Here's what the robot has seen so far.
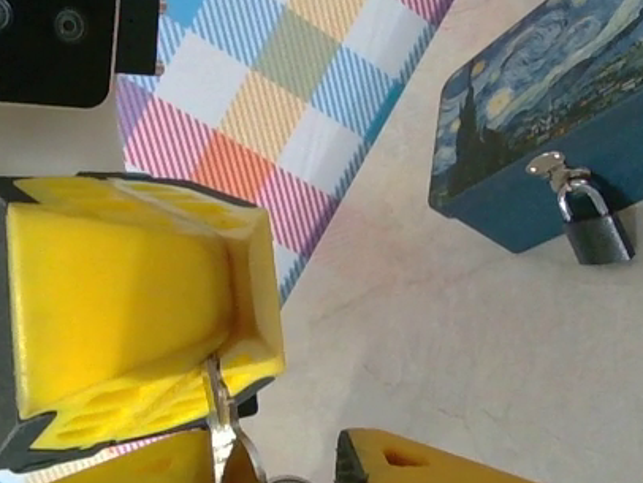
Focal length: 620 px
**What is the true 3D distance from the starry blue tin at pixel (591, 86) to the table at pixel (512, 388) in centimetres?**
18.1

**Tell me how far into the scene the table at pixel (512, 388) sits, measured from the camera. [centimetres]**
39.1

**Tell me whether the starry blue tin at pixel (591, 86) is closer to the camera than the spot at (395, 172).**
Yes.

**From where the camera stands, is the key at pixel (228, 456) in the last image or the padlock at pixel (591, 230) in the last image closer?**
key

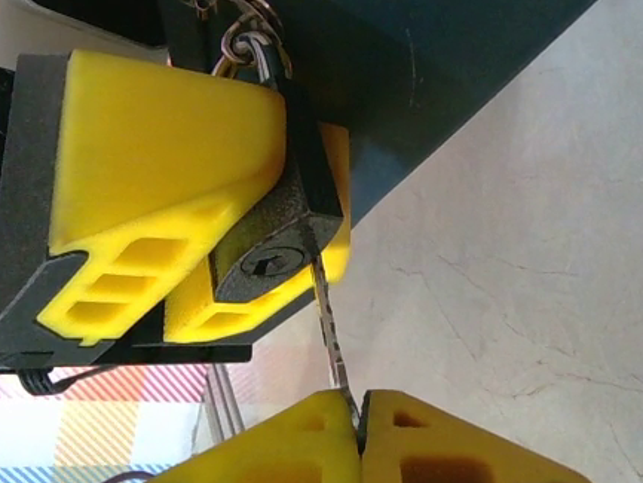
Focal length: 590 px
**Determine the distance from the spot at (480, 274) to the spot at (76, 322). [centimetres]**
17.1

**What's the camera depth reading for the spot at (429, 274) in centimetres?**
28.1

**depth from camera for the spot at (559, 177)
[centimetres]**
20.4

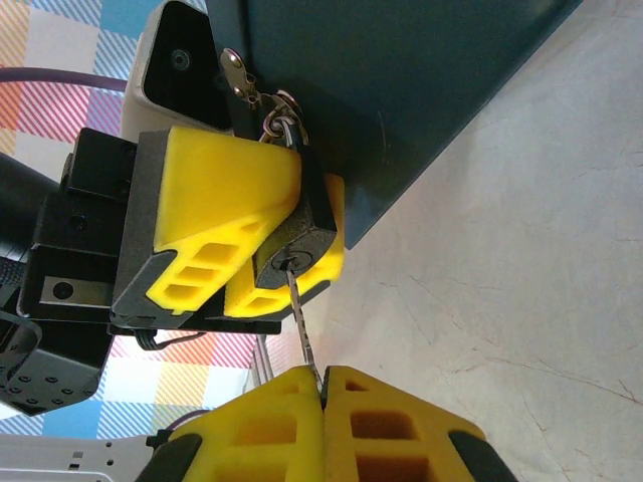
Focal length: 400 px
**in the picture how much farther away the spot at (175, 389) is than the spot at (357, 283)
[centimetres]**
38.2

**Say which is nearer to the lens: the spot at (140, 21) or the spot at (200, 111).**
spot at (200, 111)

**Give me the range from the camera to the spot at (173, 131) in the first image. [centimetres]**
75.0

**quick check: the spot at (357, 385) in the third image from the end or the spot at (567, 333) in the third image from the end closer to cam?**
spot at (567, 333) in the third image from the end

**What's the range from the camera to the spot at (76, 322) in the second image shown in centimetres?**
11.4

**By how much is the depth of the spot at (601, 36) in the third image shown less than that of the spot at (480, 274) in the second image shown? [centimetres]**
7.8

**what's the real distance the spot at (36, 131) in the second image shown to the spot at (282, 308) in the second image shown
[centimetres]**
6.3

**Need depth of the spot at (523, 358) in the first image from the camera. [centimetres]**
39.5

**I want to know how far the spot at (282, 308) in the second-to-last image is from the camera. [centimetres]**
13.4

